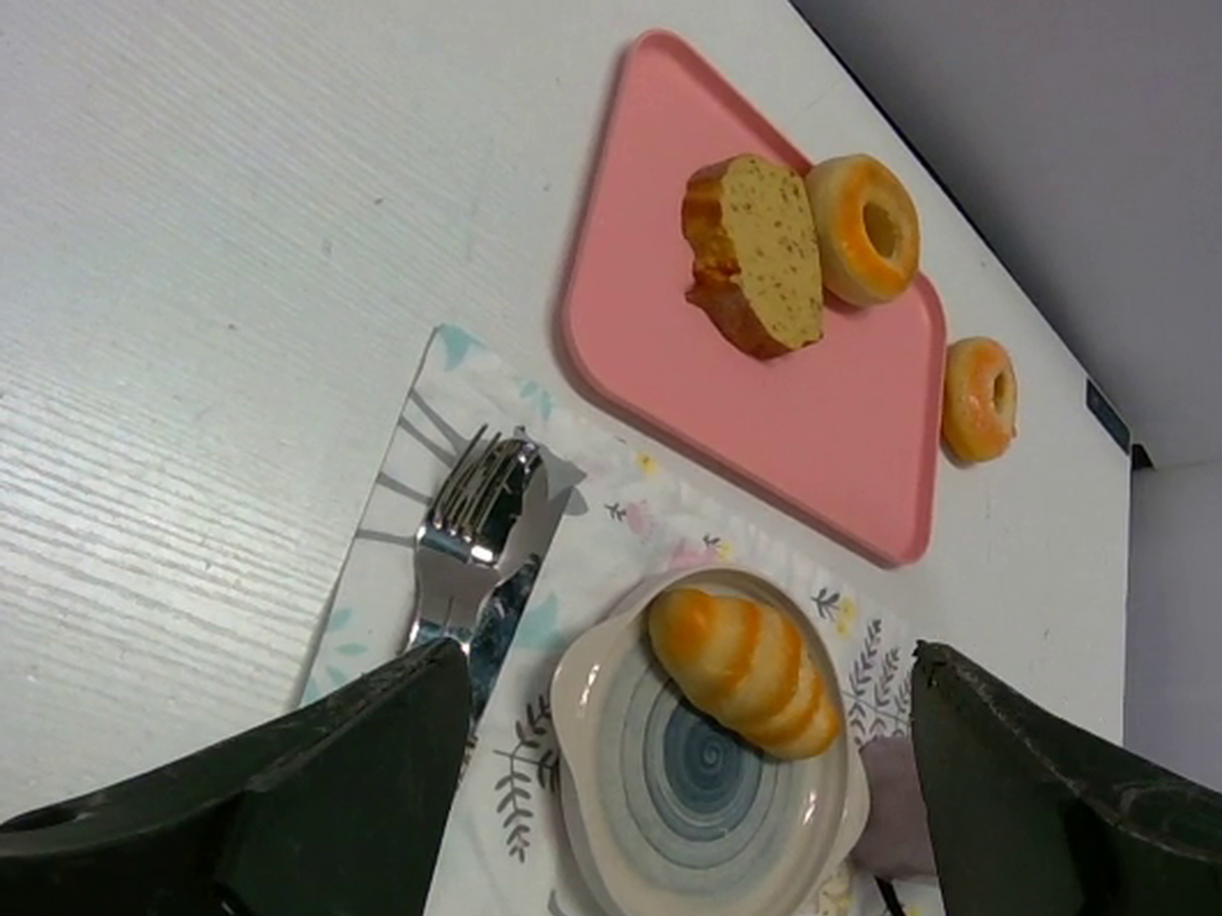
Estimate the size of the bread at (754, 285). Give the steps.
Physical size ≈ 11.0 cm
Edges: (742, 155), (761, 356)
Size in the image = √((761 − 742)² + (356 − 155)²) = 202 px
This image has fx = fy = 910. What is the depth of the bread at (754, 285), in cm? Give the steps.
Distance from the camera = focal length × physical size / size in the image = 910 × 11.0 / 202 = 49.6 cm
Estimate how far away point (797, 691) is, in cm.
44.1
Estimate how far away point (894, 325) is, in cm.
63.0
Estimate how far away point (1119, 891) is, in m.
0.075
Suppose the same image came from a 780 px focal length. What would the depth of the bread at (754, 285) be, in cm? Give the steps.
Distance from the camera = focal length × physical size / size in the image = 780 × 11.0 / 202 = 42.5 cm
